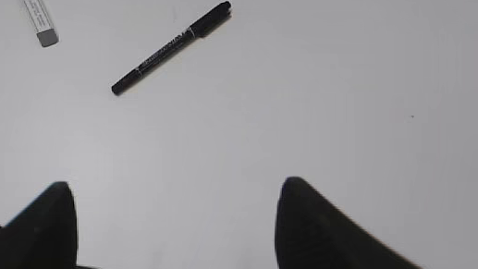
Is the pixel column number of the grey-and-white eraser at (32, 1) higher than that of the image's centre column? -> No.
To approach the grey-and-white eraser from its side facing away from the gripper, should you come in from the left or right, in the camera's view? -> Left.
